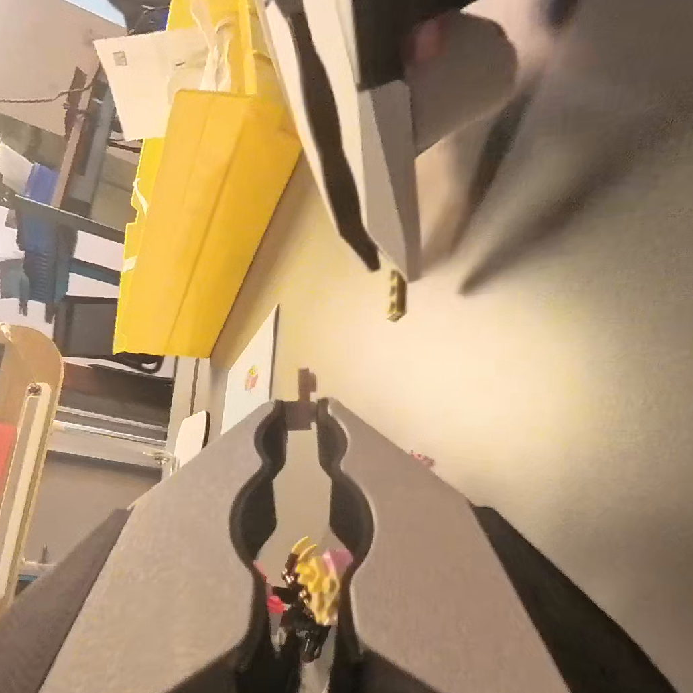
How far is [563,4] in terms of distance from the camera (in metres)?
0.208

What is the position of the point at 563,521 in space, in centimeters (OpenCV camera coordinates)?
(5.4, 4.5, 13.4)

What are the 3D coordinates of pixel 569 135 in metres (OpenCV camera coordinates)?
(0.065, -0.059, 0.184)

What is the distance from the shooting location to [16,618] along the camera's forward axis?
65 millimetres

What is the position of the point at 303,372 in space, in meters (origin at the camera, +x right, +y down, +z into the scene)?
(-0.012, 0.009, 0.142)

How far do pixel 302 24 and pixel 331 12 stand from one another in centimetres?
4.1

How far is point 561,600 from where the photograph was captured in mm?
75

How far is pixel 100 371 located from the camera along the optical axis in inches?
117.49

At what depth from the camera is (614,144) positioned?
165mm

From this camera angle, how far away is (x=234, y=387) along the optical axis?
47.5 cm

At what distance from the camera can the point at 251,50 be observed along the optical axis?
18.42 inches

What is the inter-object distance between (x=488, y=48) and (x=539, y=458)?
131mm

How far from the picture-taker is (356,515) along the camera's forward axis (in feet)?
0.315

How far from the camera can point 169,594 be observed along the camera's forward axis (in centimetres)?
7.1
